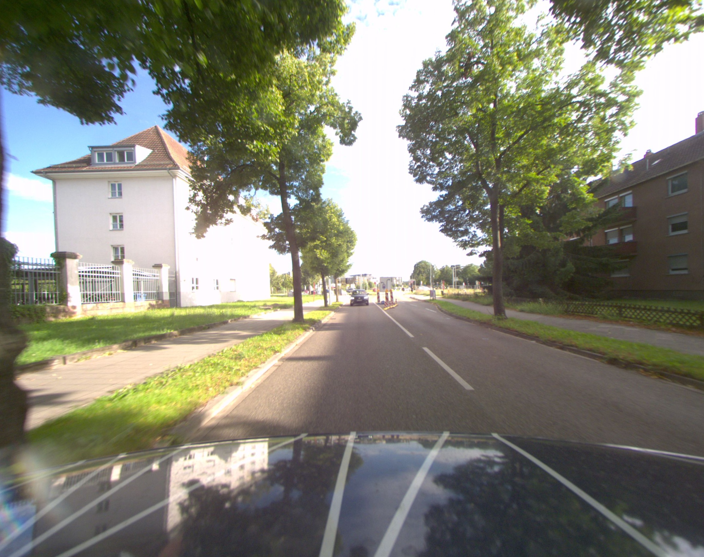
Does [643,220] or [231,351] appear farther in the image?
[643,220]

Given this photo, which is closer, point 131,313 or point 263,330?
point 263,330

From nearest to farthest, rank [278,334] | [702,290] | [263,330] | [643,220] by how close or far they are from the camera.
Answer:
[278,334] → [263,330] → [702,290] → [643,220]

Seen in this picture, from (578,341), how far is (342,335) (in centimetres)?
723

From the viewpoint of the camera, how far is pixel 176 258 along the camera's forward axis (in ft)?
76.7

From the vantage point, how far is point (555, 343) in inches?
297

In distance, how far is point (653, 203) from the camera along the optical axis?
820 inches

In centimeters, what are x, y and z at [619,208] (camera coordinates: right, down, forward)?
(1869, -484, 1944)

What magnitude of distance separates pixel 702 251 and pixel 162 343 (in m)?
30.2

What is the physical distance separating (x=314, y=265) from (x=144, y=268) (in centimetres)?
1488

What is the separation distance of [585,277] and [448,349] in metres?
20.3

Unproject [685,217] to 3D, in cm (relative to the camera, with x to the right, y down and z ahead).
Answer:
(2259, -410, 1879)

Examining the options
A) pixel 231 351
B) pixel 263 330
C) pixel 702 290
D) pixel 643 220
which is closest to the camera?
pixel 231 351

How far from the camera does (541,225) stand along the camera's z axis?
64.8 ft

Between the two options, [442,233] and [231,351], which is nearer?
[231,351]

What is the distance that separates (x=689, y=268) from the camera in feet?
60.4

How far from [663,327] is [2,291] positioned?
2444 cm

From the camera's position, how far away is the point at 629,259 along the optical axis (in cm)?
2257

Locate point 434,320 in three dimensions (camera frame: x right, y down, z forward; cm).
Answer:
(457, 233, 1522)

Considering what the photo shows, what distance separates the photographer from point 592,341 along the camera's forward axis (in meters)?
7.46

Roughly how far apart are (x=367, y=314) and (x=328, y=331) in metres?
7.44

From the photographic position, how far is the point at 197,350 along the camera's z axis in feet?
25.1

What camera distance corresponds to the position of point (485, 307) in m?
20.7
